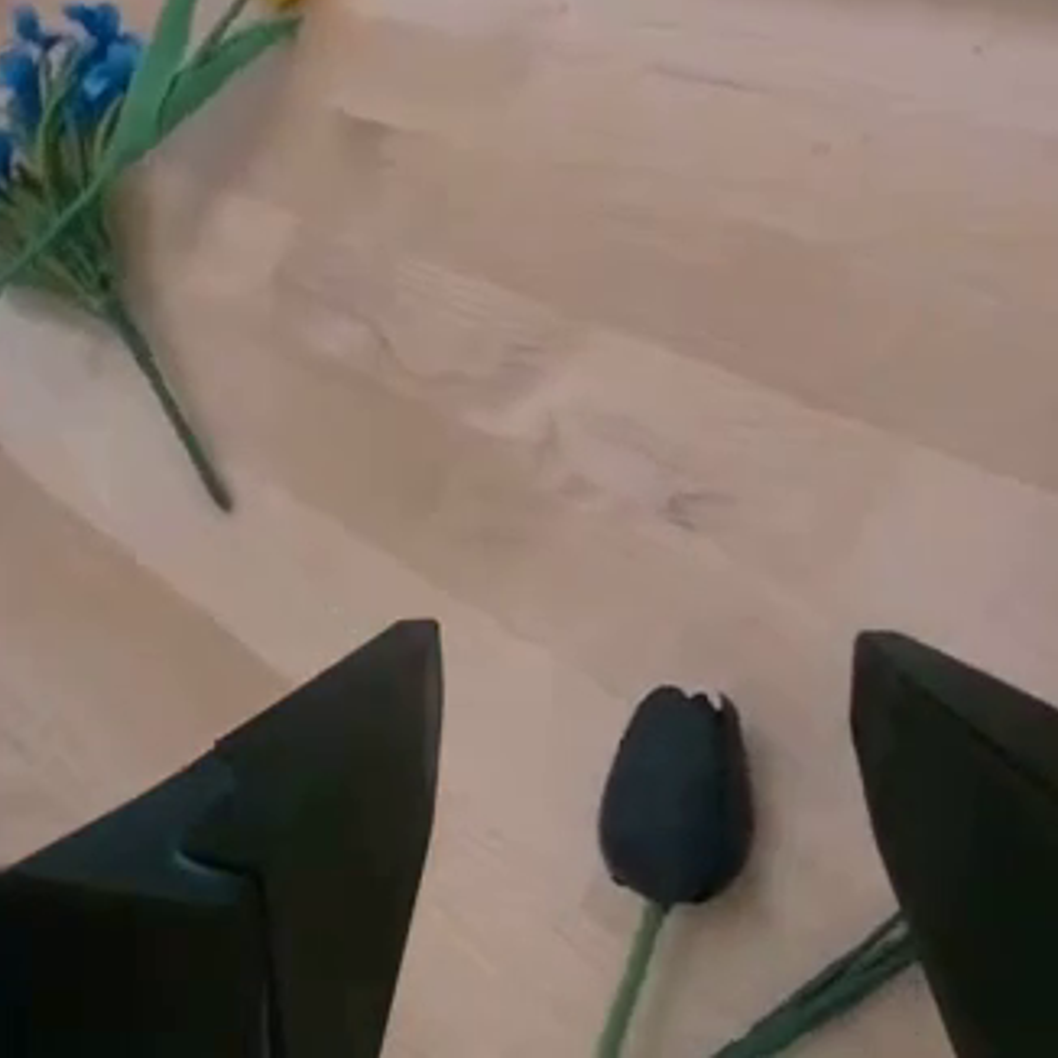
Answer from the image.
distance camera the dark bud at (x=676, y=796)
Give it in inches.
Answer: 8.8 inches from the camera.
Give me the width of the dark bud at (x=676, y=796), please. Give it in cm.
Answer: 3.1 centimeters, roughly.
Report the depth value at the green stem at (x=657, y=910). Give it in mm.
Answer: Maybe 233 millimeters.
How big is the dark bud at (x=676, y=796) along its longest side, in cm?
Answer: Looks like 4.4 centimeters.
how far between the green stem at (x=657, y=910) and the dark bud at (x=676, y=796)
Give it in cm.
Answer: That's roughly 3.0 centimeters.
